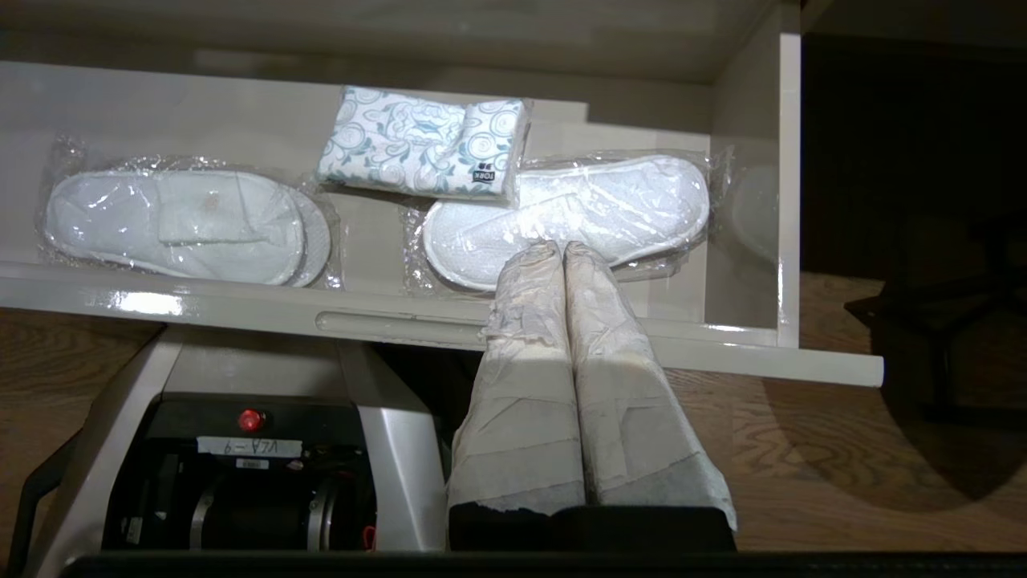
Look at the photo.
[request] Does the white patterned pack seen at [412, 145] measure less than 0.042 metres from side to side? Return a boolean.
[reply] false
